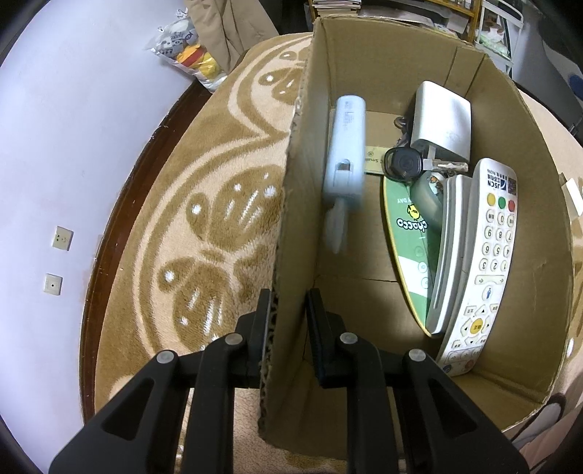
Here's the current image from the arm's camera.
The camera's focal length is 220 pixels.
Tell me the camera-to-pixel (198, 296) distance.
Pixel (198, 296) sits 19.3 cm from the camera.
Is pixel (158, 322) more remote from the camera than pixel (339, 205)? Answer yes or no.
yes
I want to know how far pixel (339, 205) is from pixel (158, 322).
The real-world distance between pixel (339, 205) and pixel (158, 322) is approximately 21.0 cm.
